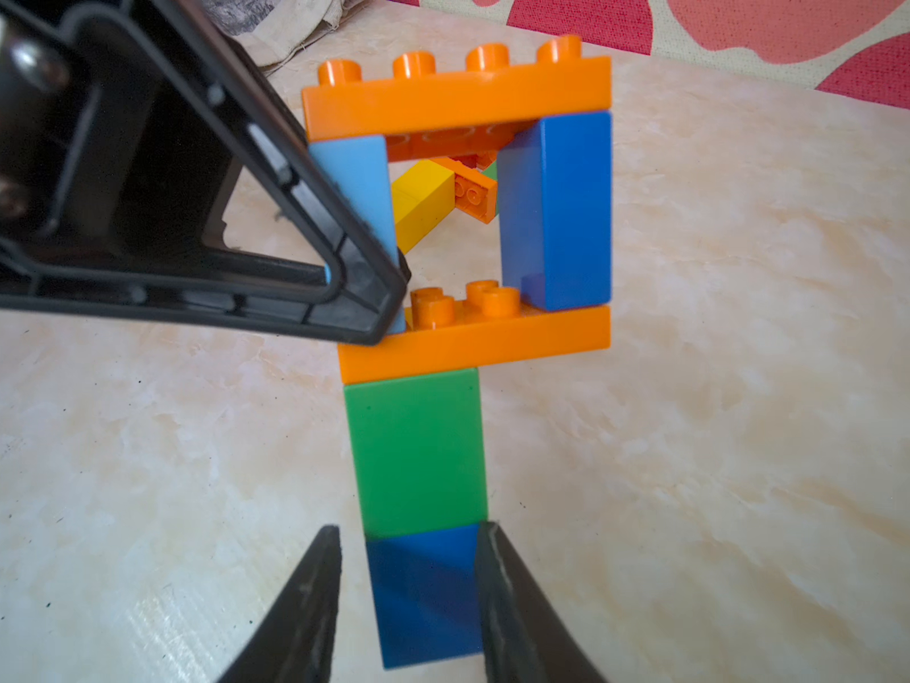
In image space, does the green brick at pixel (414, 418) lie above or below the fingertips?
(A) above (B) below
(A)
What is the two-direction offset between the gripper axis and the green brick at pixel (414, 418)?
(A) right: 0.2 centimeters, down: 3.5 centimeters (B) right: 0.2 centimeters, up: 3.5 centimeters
(B)
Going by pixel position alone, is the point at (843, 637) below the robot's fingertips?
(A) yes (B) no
(A)
